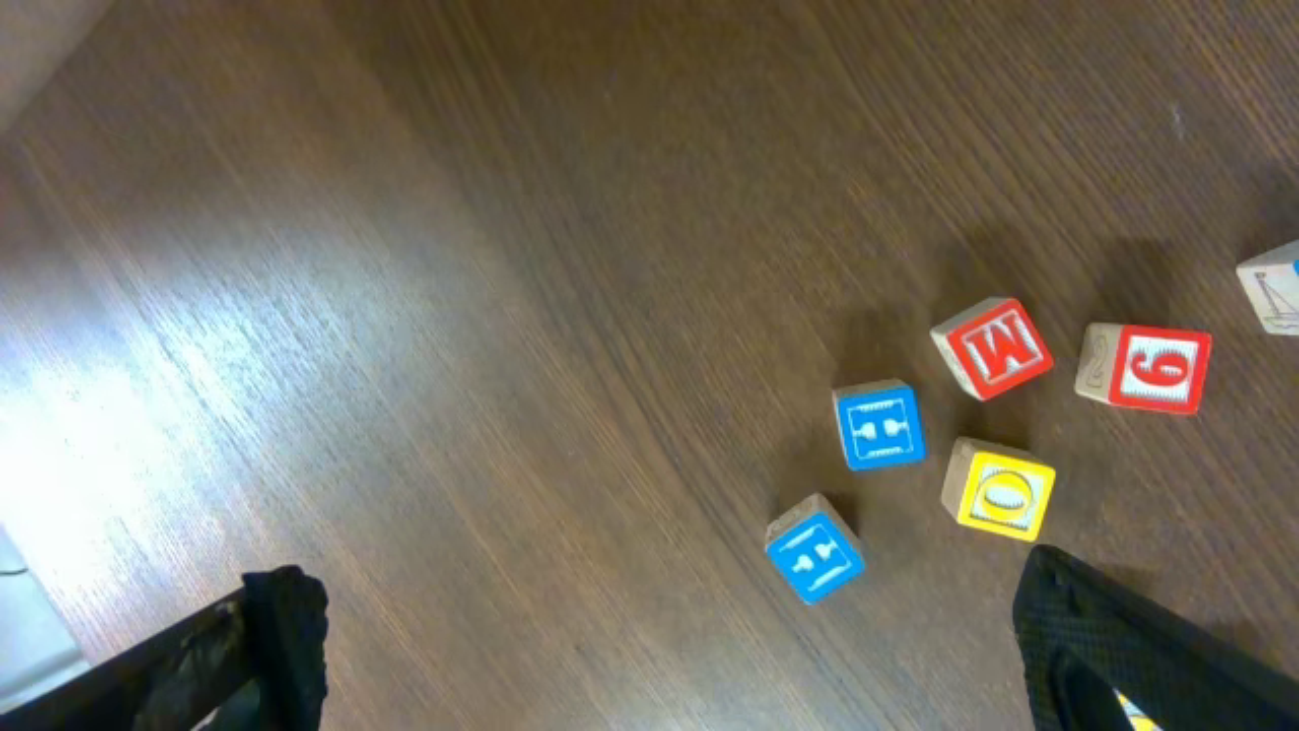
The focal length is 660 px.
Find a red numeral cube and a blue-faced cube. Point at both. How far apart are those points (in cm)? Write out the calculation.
Red numeral cube: at (1143, 366), depth ≈ 24.0 cm
Blue-faced cube: at (877, 413), depth ≈ 26.2 cm
Gap in the image plane ≈ 9.3 cm
Depth gap = 26.2 − 24.0 = 2.2 cm
Total distance = √(gap in the image plane² + depth gap²) = √(9.3² + 2.2²) = 9.6 cm
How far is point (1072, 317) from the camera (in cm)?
27.1
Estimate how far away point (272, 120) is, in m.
0.345
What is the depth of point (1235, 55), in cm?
25.0
